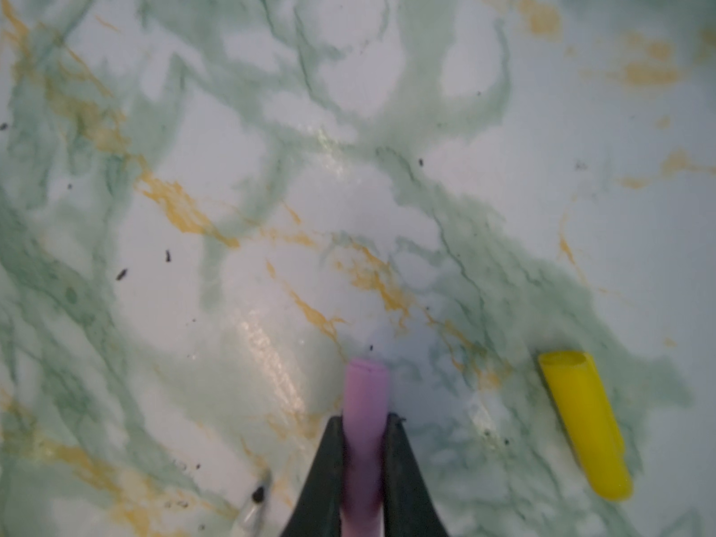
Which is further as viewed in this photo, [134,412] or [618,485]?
[134,412]

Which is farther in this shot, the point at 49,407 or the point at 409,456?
the point at 49,407

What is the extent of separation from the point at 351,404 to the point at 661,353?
93mm

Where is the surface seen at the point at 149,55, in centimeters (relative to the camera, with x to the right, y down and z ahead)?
(-6.5, -6.2, 9.1)

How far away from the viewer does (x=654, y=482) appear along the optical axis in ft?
0.311

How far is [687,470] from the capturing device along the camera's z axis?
0.093 metres

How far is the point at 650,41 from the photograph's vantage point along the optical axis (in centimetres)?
7.9

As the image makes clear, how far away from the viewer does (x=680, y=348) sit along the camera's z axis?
0.089 metres

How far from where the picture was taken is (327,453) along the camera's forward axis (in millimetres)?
77

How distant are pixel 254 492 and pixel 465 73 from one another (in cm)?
14.0

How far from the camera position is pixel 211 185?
0.095m

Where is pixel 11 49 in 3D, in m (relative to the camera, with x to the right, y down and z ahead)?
(-0.111, -0.066, 0.095)

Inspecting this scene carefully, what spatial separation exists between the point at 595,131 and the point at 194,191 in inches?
4.74

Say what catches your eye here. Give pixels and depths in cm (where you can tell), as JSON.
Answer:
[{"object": "pink pen cap", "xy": [365, 395]}, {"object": "yellow cap", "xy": [582, 423], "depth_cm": 8.5}]

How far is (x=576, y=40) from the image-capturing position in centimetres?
8.1

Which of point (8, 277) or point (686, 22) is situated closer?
point (686, 22)

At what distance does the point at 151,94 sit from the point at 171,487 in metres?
0.127

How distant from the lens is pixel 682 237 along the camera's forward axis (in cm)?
8.5
